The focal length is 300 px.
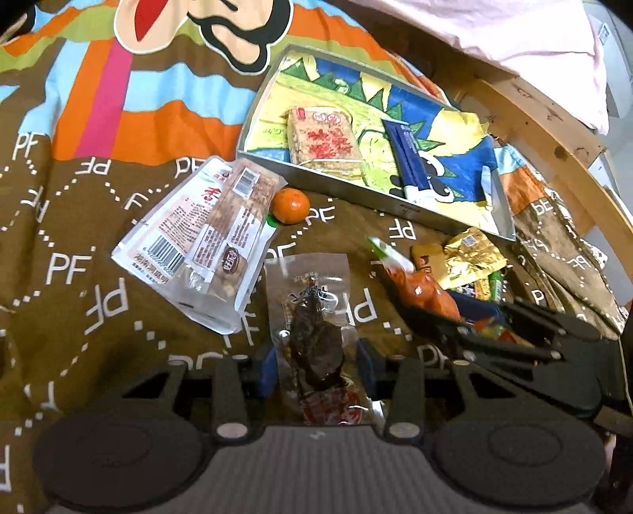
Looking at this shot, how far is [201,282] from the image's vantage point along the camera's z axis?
0.159 m

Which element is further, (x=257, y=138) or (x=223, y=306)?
(x=257, y=138)

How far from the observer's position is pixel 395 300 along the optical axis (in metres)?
0.213

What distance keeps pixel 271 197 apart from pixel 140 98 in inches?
8.16

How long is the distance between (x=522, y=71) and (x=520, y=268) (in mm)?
505

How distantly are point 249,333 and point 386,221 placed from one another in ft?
0.617

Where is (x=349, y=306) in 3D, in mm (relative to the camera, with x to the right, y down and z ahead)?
(22, 23, 211)

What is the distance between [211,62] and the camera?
27.5cm

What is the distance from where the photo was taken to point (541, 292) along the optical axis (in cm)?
28.4

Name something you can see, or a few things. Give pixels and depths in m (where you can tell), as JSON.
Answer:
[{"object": "small orange", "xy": [290, 206], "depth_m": 0.247}, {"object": "large clear biscuit bag", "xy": [206, 237]}, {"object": "wooden bed rail", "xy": [554, 131]}]

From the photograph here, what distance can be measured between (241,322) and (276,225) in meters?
0.101

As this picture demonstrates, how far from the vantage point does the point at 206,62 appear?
0.271 meters

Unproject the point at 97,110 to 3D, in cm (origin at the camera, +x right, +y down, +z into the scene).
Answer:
(-23.9, -17.7, 20.9)

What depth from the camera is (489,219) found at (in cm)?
35.9

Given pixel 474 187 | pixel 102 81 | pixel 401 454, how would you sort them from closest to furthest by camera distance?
pixel 401 454 < pixel 102 81 < pixel 474 187

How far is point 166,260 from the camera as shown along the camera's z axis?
17.7cm

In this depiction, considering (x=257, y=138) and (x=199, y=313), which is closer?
(x=199, y=313)

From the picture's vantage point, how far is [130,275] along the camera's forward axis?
0.478ft
